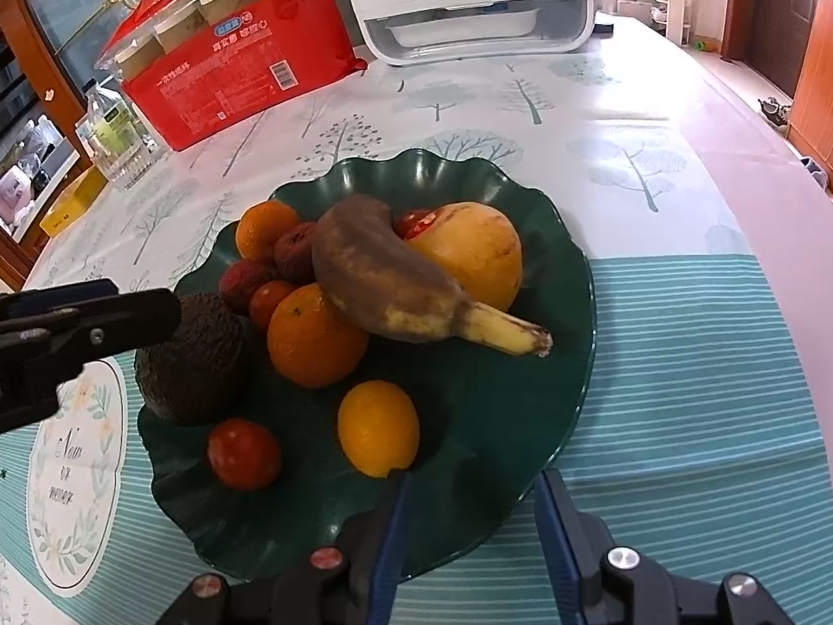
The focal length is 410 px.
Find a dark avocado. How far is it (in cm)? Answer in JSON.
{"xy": [196, 358], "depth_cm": 15.1}
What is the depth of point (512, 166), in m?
0.244
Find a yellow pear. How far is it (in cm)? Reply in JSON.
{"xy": [477, 253], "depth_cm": 14.5}
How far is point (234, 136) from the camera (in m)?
0.369
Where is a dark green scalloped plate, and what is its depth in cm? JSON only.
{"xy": [564, 326], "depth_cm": 15.8}
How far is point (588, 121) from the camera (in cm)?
26.1
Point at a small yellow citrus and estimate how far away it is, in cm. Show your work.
Position in the image: (377, 427)
Edge pixels: (378, 380), (378, 478)
Span in pixels = 478 - 380 = 98 px
Actual span ~ 3.6 cm
Distance from the camera = focal length * actual span / span in pixels = 410 * 3.6 / 98 = 15.1 cm
